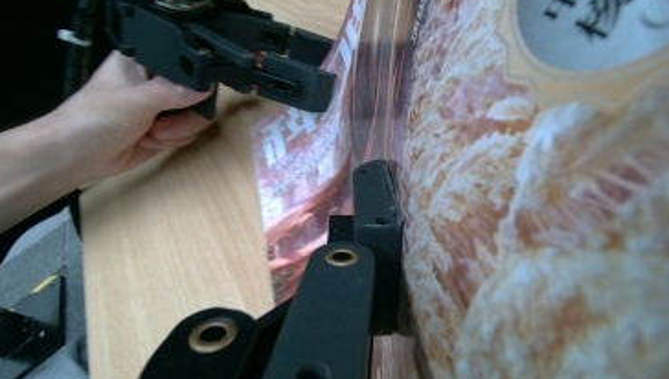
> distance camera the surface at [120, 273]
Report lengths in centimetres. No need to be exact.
26 cm or so.
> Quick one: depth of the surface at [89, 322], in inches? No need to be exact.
It's roughly 10 in from the lens.
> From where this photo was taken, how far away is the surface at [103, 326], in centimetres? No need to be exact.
24 cm from the camera.
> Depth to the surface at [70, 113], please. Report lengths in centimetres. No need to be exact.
Its depth is about 25 cm.
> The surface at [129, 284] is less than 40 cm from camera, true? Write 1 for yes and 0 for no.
1
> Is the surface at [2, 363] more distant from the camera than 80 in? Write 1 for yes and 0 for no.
0
